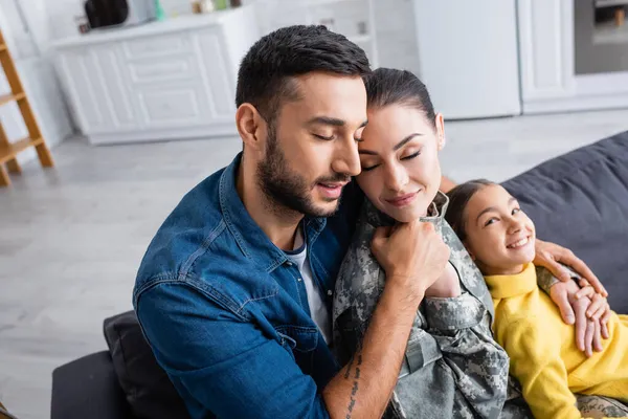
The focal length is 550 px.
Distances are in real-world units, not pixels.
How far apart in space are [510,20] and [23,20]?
154 inches

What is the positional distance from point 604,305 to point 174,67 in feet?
11.9

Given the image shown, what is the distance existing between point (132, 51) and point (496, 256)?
12.3 ft

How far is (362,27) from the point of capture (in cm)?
414

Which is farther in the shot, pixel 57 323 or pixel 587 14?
pixel 587 14

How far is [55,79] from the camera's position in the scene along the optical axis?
502cm

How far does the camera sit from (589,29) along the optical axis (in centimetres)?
325

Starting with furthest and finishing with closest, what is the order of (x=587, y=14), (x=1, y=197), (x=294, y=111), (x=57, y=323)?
(x=1, y=197) → (x=587, y=14) → (x=57, y=323) → (x=294, y=111)

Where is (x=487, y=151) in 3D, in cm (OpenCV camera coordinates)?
(103, -35, 330)

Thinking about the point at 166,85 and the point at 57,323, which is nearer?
the point at 57,323

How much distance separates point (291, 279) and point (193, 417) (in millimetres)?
327

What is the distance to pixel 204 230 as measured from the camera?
3.38 feet

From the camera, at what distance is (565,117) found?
3.54 metres

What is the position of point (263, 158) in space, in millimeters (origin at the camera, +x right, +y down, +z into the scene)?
(-95, -95, 1030)

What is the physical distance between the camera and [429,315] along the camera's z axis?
3.62 ft

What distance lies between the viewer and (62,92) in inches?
200

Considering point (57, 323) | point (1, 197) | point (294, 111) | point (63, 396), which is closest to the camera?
point (294, 111)

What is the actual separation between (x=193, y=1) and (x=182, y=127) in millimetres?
967

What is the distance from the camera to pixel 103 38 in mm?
4188

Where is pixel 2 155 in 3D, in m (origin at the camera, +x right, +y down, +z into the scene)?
(-2.30, -0.40, 4.09)

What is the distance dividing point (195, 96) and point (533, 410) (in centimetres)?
364

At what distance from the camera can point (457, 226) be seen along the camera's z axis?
1.26 meters

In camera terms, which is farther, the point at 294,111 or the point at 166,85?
the point at 166,85
